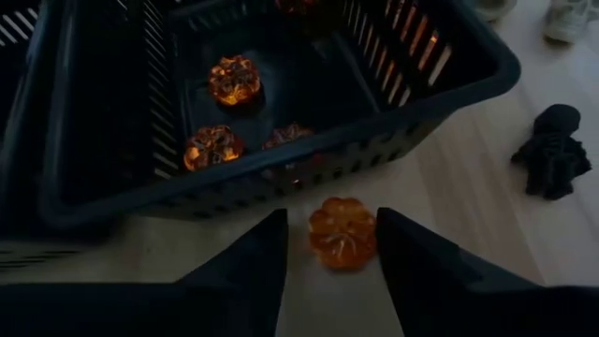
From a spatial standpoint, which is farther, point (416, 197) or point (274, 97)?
point (274, 97)

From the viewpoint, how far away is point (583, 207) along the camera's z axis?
0.344 ft

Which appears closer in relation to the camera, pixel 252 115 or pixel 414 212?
pixel 414 212

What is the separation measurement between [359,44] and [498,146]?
72 mm

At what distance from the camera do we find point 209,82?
13.9cm

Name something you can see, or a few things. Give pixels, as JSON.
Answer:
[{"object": "black mesh basket", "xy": [280, 183]}]

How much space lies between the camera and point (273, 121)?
0.133 meters

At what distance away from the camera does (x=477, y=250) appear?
0.337ft

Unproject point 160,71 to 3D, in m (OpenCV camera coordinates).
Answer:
(-0.066, -0.046, 0.142)

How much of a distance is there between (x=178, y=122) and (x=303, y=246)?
0.260ft

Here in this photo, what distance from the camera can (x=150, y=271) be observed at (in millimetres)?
112

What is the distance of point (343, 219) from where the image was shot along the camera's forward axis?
0.330ft

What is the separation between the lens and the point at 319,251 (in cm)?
10.1

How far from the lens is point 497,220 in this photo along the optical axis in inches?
4.19

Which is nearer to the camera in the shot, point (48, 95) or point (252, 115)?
point (48, 95)

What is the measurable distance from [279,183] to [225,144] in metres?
0.039

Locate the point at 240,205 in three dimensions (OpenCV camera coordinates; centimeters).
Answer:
(-2.2, 1.3, 11.0)
